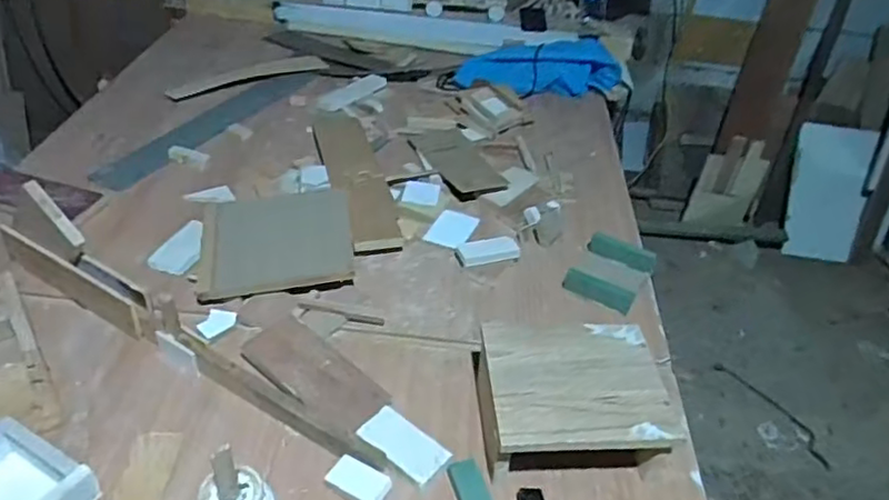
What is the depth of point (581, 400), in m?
0.82
